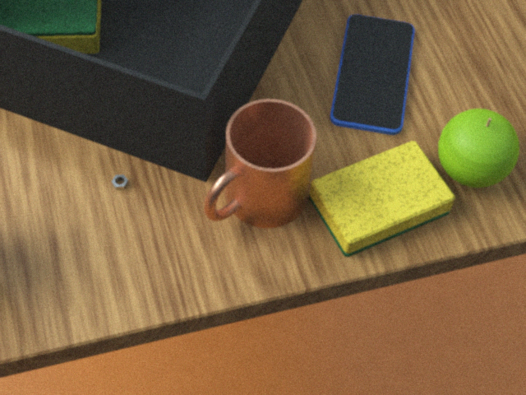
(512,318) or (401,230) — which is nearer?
(401,230)

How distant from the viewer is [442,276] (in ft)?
6.221

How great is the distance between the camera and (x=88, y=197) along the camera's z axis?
0.845 m

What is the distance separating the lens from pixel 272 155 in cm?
86.5

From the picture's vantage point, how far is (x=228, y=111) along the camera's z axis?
2.784ft

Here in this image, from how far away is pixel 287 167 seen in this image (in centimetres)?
76.3

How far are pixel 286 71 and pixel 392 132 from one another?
5.00 inches

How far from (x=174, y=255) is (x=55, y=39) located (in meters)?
0.259

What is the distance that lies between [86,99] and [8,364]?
23.7 cm

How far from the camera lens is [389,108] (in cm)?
90.5

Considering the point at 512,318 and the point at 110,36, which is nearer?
the point at 110,36

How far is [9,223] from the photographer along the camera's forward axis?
0.827 meters

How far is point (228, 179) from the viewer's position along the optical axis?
0.768 meters

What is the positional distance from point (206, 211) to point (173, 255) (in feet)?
0.197

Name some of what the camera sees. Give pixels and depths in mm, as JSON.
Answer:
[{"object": "nut", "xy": [117, 179], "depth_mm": 853}, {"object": "mug", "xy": [268, 146], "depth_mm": 854}]

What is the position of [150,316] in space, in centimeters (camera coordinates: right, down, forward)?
(-9.4, 10.0, 78.3)

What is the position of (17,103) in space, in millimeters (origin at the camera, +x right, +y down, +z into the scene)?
(-231, -88, 876)
